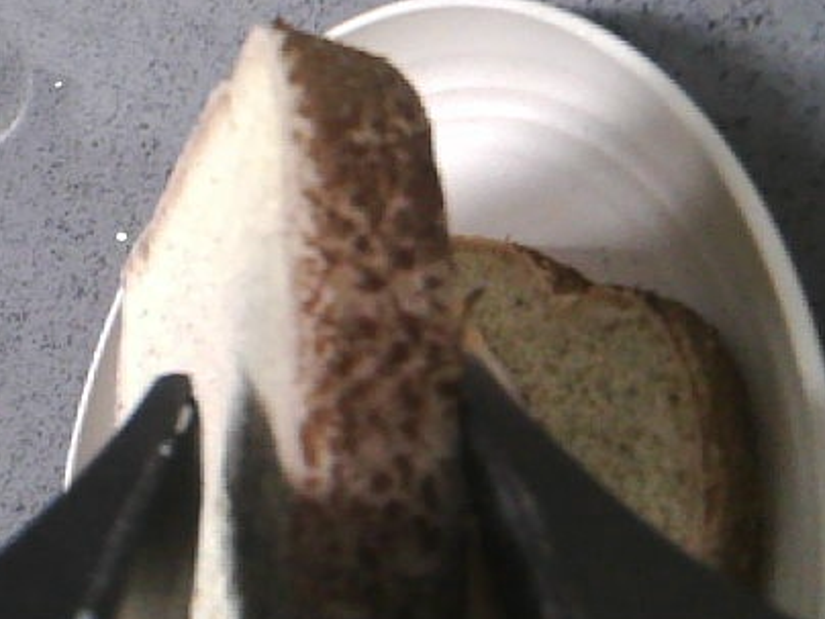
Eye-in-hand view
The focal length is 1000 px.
fingers to the round white plate located at [576, 156] how far
A: 8.8cm
B: 14.1cm
C: 22.6cm
A
fingers to the bread located at [625, 376] how far
A: 13.0cm
B: 20.2cm
C: 5.4cm
D: 8.4cm
C
